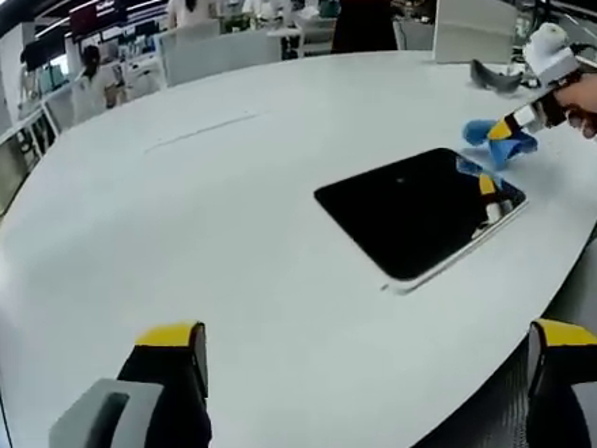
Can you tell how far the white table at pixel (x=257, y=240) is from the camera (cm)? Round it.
30
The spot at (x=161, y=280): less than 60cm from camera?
yep
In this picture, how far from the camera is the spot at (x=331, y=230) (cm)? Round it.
30
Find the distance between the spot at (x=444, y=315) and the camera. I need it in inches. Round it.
8
